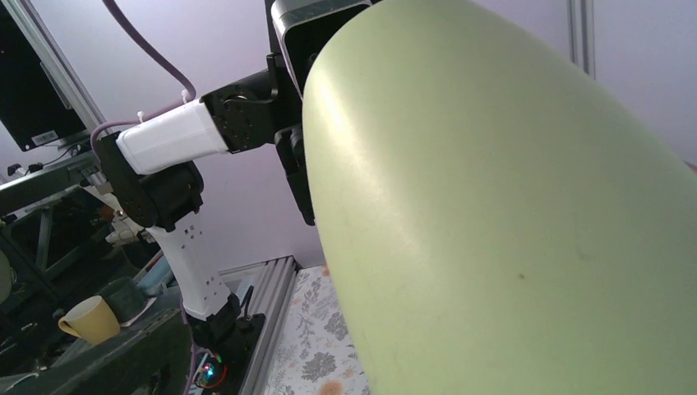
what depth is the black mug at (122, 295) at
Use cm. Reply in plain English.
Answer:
The black mug at (122, 295) lies at roughly 89.3 centimetres from the camera.
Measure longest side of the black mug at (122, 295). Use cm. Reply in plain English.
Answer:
Lengthwise, the black mug at (122, 295) comes in at around 10.8 centimetres.
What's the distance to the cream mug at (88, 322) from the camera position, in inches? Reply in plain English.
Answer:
The estimated depth of the cream mug at (88, 322) from the camera is 31.9 inches.
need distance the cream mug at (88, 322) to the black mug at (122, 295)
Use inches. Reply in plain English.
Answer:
The 3D distance between the cream mug at (88, 322) and the black mug at (122, 295) comes to 3.8 inches.
